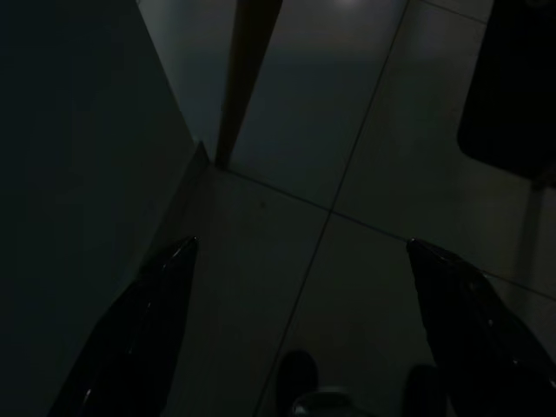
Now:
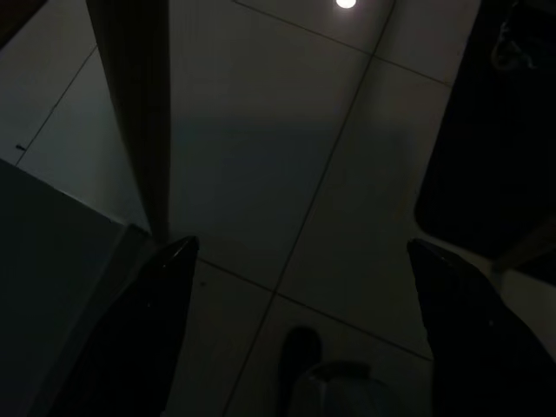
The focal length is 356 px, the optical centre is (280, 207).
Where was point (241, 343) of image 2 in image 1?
[302, 256]
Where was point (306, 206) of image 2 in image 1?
[354, 134]
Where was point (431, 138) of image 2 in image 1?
[467, 72]
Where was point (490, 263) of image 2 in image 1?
[529, 183]
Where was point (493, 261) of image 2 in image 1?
[531, 181]
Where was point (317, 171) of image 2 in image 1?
[363, 103]
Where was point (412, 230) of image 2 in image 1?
[454, 155]
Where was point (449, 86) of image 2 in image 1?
[483, 24]
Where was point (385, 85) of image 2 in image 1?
[421, 25]
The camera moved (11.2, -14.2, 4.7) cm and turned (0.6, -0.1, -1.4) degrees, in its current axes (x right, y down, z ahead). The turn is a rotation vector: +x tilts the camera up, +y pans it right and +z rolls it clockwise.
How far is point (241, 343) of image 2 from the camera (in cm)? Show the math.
Same point in image 1: (302, 256)
Lens distortion: small
With the camera's turn undone = (302, 256) rotated by (-0.6, 0.1, 1.4) degrees = (301, 260)
Shift in y = 260 - 343 = -83 px
Pixels from centre = 260 - 207 = 53 px
Depth = (focal length * move down - pixels from centre * move ahead) / shift = (356 * (-14.2) - 53 * 4.7) / (-83) = (-5055.2 - 249.1) / (-83) = -5304.3 / (-83) = 63.9 cm
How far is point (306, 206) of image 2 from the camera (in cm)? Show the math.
Same point in image 1: (354, 134)
Lens distortion: small
With the camera's turn undone = (354, 134) rotated by (-0.6, 0.1, 1.4) degrees = (356, 140)
Shift in y = 140 - 206 = -66 px
Pixels from centre = 140 - 207 = -67 px
Depth = (focal length * move down - pixels from centre * move ahead) / shift = (356 * (-14.2) - (-67) * 4.7) / (-66) = (-5055.2 - (-314.9)) / (-66) = -4740.3 / (-66) = 71.8 cm
